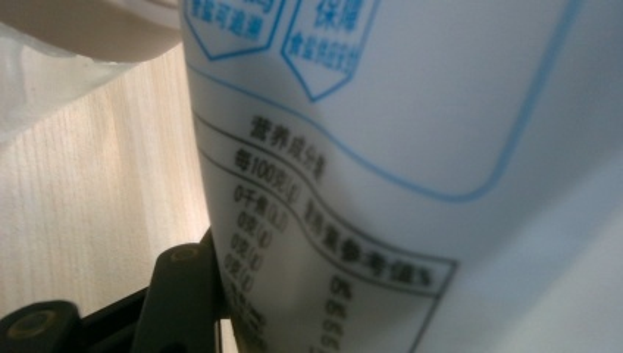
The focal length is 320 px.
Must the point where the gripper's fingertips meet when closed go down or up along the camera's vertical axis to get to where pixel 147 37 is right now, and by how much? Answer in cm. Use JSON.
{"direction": "up", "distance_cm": 3.1}

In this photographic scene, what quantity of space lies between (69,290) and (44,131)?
59mm

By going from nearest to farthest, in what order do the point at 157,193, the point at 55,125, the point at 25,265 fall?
the point at 25,265
the point at 55,125
the point at 157,193

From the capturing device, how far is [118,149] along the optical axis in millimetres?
143

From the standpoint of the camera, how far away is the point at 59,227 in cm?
11.2

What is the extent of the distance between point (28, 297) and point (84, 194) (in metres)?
0.039

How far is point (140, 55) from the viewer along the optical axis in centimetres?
6.2

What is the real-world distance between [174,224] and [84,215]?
43 mm

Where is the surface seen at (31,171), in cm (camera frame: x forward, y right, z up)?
(11.0, -9.7, 0.2)

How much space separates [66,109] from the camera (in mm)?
127

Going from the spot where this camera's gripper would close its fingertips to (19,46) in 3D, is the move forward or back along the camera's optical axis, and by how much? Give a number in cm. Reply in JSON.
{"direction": "back", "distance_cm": 6.0}

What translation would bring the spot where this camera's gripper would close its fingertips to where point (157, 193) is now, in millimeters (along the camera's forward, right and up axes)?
(43, -84, -2)

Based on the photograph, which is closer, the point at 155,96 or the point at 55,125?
the point at 55,125

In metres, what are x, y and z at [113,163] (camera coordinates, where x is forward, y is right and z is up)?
(0.139, -0.086, 0.005)

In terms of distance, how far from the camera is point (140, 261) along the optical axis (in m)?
0.136

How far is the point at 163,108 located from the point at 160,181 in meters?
0.045

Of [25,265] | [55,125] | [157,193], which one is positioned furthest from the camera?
[157,193]

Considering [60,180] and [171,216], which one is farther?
[171,216]

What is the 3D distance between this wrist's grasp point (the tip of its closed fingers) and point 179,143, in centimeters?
11.1

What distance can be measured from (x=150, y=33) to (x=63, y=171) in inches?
3.62

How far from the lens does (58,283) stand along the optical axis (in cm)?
10.6

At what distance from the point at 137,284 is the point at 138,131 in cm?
7.3

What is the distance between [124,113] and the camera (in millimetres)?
152

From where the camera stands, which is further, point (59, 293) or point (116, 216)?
point (116, 216)

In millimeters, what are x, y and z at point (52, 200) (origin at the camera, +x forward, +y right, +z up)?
(112, -92, -9)

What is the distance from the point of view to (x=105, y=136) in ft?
0.458

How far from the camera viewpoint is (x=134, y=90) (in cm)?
16.3
